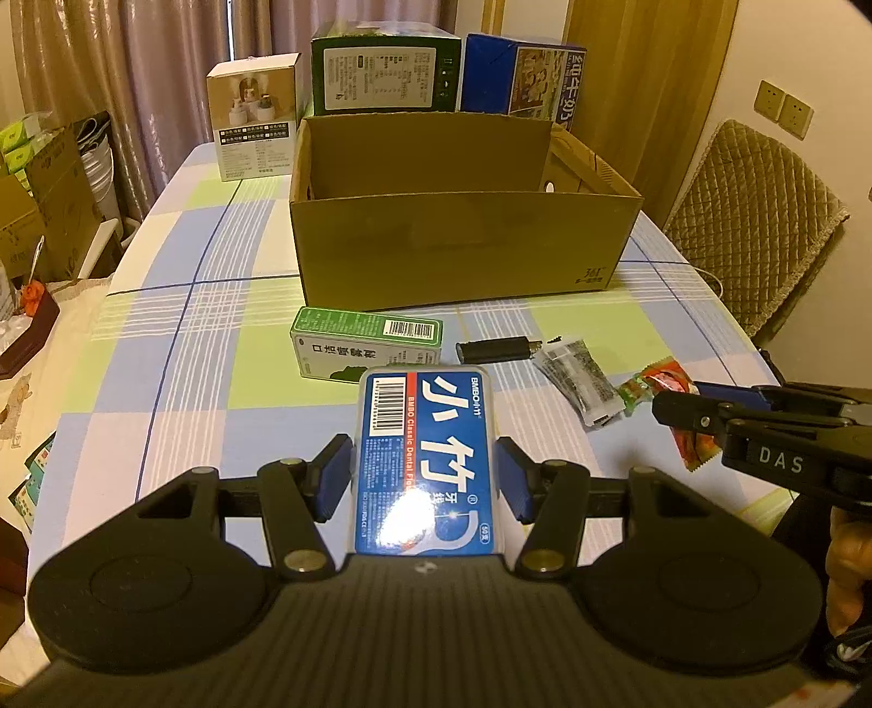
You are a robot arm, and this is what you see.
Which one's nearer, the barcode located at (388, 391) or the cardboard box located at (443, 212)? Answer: The barcode.
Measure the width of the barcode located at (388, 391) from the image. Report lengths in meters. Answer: Around 0.013 metres.
